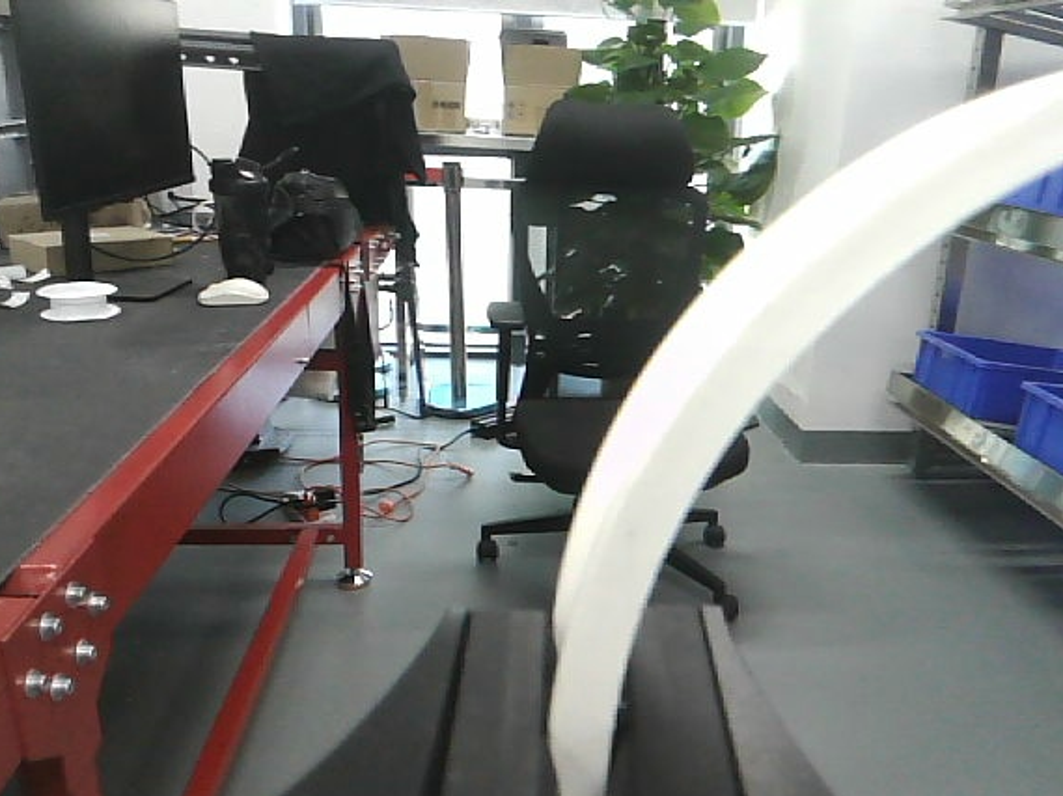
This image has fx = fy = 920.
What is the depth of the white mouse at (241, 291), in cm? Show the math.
True span ≈ 10.3 cm
Opposite edges: (200, 291), (267, 291)
Apparent span = 267 − 200 = 67 px
Depth = focal length × true span / apparent span = 920 × 10.3 / 67 = 141.4 cm
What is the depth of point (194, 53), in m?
2.04
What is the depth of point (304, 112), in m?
2.06
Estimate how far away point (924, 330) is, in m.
2.65
